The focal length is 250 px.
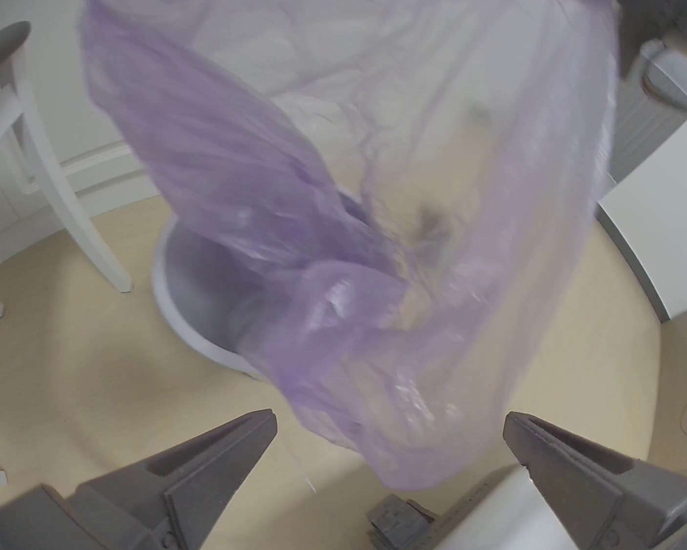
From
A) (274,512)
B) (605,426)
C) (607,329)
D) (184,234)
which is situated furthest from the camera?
(607,329)

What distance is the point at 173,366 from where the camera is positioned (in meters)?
0.360

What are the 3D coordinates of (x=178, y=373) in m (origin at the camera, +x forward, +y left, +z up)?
(0.357, 0.269, -0.149)

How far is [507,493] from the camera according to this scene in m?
0.160

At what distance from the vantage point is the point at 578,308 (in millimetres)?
680

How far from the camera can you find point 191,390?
34.9 cm

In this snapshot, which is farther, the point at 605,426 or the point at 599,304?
the point at 599,304

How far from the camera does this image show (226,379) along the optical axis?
0.371m

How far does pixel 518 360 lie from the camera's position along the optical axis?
0.490m

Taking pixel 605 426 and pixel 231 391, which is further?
pixel 605 426

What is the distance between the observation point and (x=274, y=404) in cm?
36.6

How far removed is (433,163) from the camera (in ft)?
2.754

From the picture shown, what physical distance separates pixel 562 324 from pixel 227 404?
922mm

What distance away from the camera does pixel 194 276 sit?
0.262 m

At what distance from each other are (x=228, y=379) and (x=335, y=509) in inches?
10.21

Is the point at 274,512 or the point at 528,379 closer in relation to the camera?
the point at 274,512

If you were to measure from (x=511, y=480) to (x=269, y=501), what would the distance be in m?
0.326

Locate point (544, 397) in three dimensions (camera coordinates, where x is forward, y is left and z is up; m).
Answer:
(0.466, -0.498, -0.309)

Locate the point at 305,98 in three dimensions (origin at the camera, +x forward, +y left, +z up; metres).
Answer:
(0.482, 0.092, 0.371)

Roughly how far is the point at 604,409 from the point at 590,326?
12.57 inches

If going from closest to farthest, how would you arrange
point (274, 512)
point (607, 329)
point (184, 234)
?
point (184, 234)
point (274, 512)
point (607, 329)

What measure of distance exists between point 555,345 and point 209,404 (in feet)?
2.807

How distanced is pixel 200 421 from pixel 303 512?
20.4 cm
